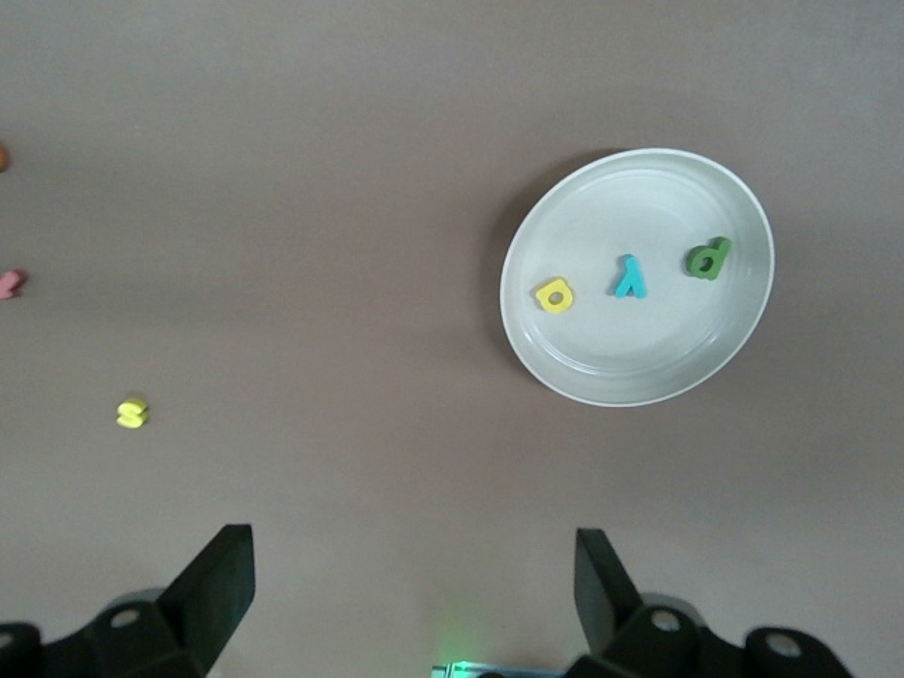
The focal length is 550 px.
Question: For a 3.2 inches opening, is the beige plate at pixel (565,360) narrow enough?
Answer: no

